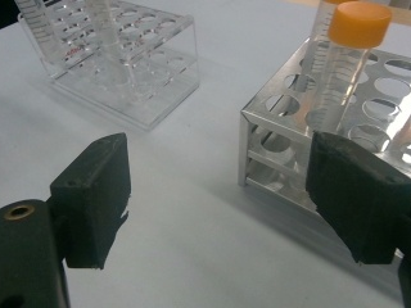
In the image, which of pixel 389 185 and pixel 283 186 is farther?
pixel 283 186

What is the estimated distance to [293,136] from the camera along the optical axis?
148mm

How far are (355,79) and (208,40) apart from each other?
26.2 cm

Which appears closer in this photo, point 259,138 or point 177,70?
point 259,138

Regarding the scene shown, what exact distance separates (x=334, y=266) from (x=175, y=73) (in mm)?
197

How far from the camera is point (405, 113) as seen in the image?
5.78 inches

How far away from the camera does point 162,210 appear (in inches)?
7.95

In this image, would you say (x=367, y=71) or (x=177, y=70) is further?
(x=177, y=70)

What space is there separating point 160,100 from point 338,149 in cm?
21.6

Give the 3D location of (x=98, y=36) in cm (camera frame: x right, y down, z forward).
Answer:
(-8.5, -9.3, 21.8)

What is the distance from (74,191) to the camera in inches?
2.63

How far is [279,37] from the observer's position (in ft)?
1.144

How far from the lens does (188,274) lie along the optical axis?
0.173 m

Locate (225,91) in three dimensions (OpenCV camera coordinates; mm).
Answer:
(20, -64, 286)

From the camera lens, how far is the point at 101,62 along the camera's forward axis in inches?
9.52

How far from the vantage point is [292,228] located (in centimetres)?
18.9

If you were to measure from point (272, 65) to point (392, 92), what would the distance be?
0.167 m
